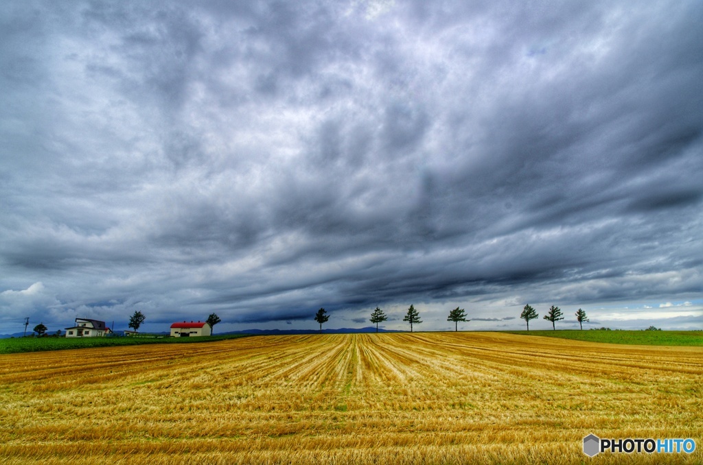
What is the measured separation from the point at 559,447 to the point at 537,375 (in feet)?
44.1

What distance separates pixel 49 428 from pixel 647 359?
1609 inches

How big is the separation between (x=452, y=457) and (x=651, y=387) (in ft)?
49.0

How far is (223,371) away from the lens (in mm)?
22516

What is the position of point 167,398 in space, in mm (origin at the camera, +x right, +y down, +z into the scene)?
(-8362, 7549, 14516)

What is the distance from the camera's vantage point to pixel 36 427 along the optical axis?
10148mm

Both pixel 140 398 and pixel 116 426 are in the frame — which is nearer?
pixel 116 426

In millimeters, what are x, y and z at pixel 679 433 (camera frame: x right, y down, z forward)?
(9359, 5753, 9102)

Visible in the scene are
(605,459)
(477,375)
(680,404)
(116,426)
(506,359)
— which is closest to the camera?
(605,459)

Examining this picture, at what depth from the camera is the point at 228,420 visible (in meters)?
11.0

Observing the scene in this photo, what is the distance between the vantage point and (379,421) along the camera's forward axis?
1077 cm

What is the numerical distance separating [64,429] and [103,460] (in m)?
3.65

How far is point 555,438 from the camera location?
889 centimetres

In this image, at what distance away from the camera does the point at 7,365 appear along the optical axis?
26.0 m

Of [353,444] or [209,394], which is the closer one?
[353,444]

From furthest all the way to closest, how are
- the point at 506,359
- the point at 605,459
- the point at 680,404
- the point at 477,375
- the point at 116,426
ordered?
1. the point at 506,359
2. the point at 477,375
3. the point at 680,404
4. the point at 116,426
5. the point at 605,459

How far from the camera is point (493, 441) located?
873 centimetres

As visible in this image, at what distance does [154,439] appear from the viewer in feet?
30.7

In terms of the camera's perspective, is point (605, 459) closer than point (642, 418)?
Yes

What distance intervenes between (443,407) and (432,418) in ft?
5.73

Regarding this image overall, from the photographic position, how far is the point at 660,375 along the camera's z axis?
19219mm

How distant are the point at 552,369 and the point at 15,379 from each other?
34.7 m

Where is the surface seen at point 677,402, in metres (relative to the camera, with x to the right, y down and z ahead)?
(13.28, 6.93, 13.00)
